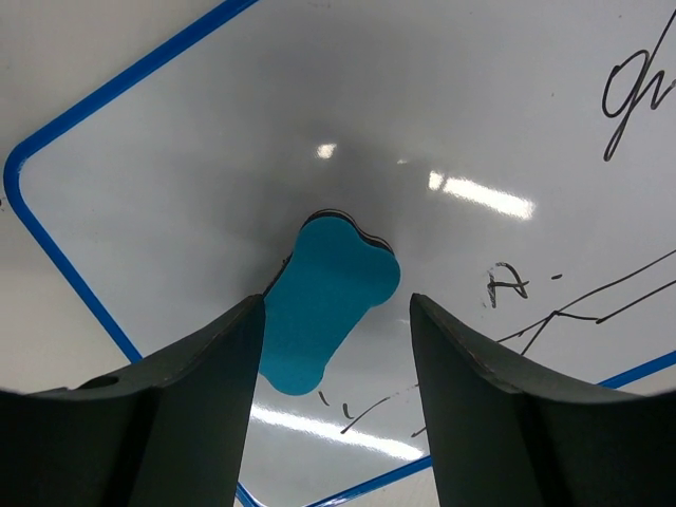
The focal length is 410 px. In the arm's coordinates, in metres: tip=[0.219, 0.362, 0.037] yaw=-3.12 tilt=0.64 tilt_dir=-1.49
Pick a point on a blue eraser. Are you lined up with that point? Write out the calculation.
Blue eraser: pixel (341, 271)
Where the gripper would land if lowered straight down: (335, 307)
Error right in the image ≈ 0.002 m
Error up in the image ≈ 0.013 m
Image right, in the arm's axes = (cos(yaw), sin(yaw)) = (cos(-3.12), sin(-3.12)) = (-1.000, -0.022)
Image up, in the arm's axes = (-sin(yaw), cos(yaw)) = (0.022, -1.000)
Move = error right * image right + error up * image up = 0.002 * (-1.000, -0.022) + 0.013 * (0.022, -1.000) = (-0.002, -0.013) m
Target = tip + move = (0.219, 0.362) + (-0.002, -0.013) = (0.217, 0.349) m
Distance to move = sqrt((-0.002)^2 + (-0.013)^2) = 0.013 m
Lined up (within 0.02 m)? 0.013 < 0.02, so yes
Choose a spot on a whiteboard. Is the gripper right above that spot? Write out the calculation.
Whiteboard: pixel (456, 124)
Where the gripper would land if lowered straight down: (335, 307)
Error right in the image ≈ 0.044 m
Error up in the image ≈ 0.065 m
Image right, in the arm's axes = (cos(yaw), sin(yaw)) = (cos(-3.12), sin(-3.12)) = (-1.000, -0.022)
Image up, in the arm's axes = (-sin(yaw), cos(yaw)) = (0.022, -1.000)
Move = error right * image right + error up * image up = 0.044 * (-1.000, -0.022) + 0.065 * (0.022, -1.000) = (-0.043, -0.066) m
Target = tip + move = (0.219, 0.362) + (-0.043, -0.066) = (0.176, 0.296) m
Distance to move = sqrt((-0.043)^2 + (-0.066)^2) = 0.079 m
Lined up (within 0.02 m)? 0.079 >= 0.02, so no
